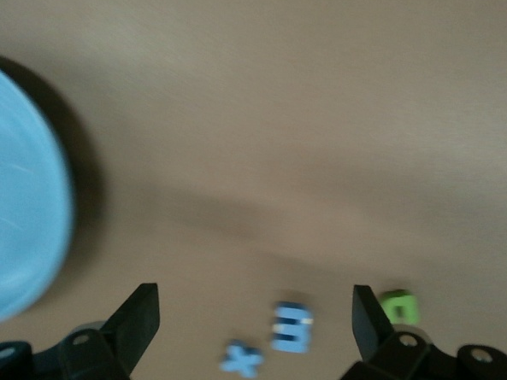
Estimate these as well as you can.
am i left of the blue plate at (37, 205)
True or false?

false

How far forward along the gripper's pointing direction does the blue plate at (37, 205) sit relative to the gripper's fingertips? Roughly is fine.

71 mm

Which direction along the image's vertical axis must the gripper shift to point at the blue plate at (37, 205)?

up

